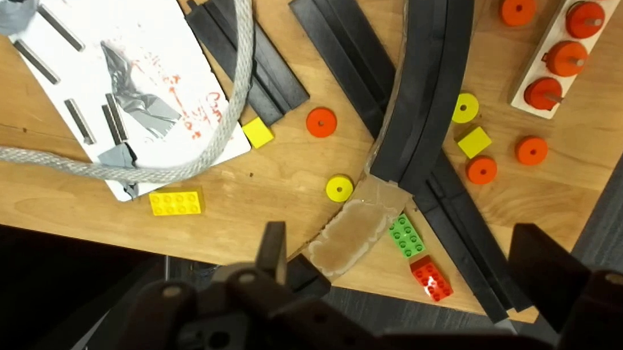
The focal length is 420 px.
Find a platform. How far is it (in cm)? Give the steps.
Position in the image: (557, 36)
Opposite edges: (550, 27), (592, 50)
Span in the image = √((592 − 550)² + (50 − 27)²) = 48 px
Real span ≈ 5.5 cm
Depth = focal length × real span ÷ span in the image = 420 × 5.5 ÷ 48 = 48.1 cm
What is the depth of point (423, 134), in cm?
48.2
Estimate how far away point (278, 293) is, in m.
0.106
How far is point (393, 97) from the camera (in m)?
0.489
